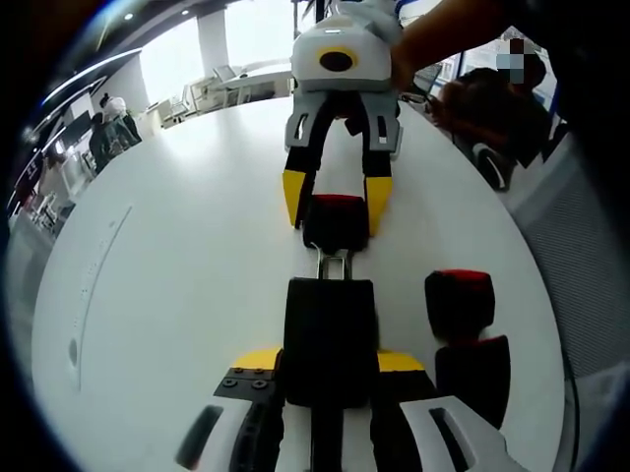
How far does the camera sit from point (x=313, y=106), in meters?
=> 0.156 m
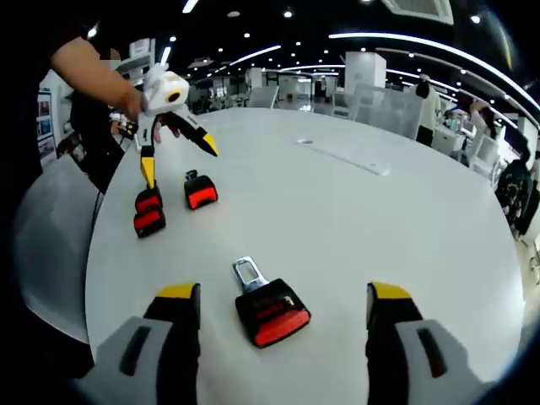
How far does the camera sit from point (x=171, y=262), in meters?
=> 0.183 m
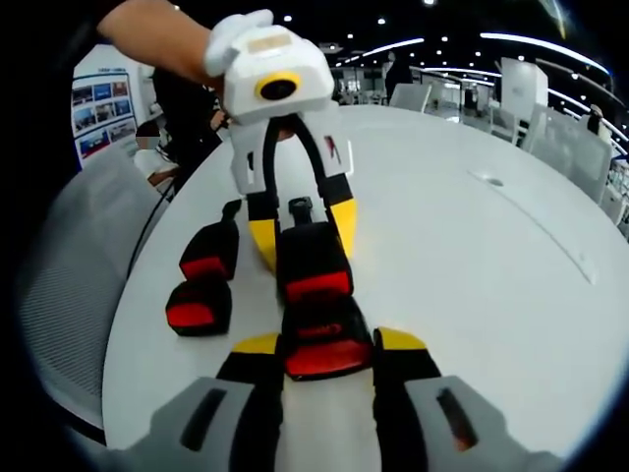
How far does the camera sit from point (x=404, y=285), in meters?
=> 0.154 m
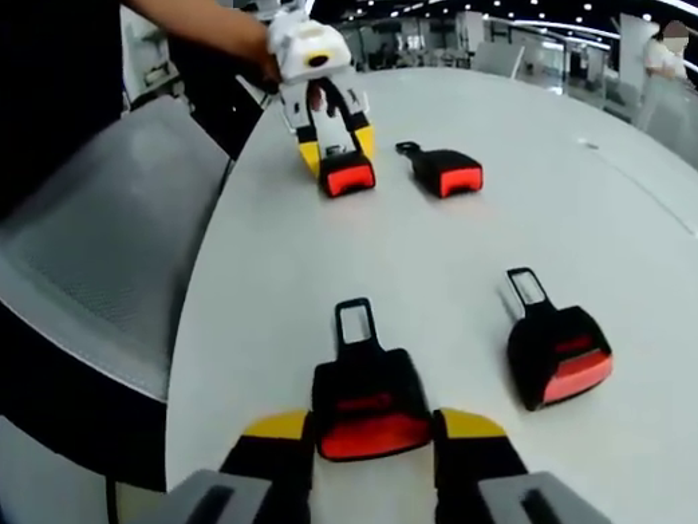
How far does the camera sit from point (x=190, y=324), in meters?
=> 0.191 m
